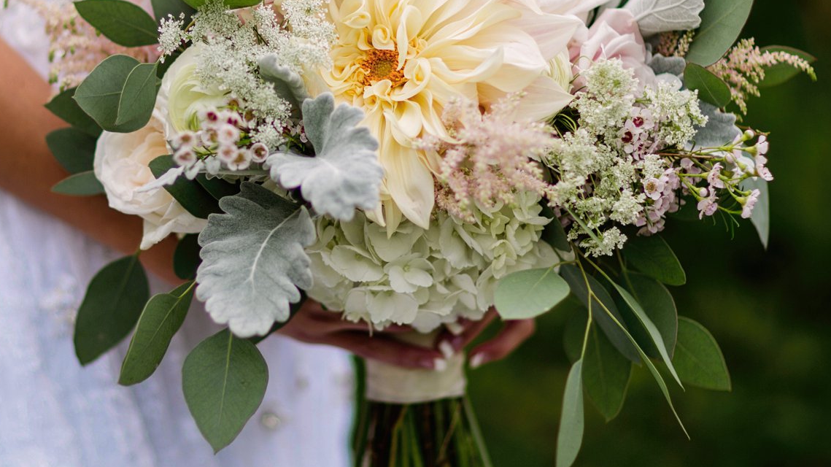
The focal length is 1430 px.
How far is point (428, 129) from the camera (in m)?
0.74
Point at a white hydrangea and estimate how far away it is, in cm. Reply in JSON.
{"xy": [427, 263], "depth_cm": 78.4}
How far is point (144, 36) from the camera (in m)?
0.81
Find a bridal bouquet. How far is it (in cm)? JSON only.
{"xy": [414, 139], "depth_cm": 74.1}
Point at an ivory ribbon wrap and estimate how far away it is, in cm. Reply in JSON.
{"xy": [416, 376], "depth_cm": 95.4}
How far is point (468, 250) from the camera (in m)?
0.78
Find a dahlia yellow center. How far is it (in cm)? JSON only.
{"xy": [421, 37], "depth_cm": 76.9}
